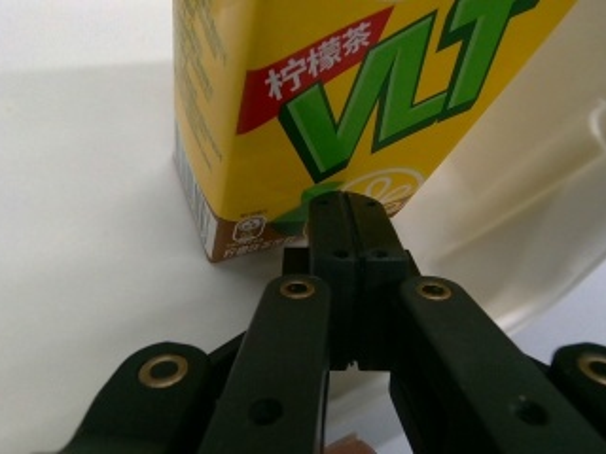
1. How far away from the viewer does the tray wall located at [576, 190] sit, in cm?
8.9
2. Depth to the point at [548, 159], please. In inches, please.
4.3
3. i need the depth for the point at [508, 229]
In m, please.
0.107
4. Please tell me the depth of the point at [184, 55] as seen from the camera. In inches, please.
2.9
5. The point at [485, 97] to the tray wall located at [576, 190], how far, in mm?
32
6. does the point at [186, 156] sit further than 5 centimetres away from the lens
yes
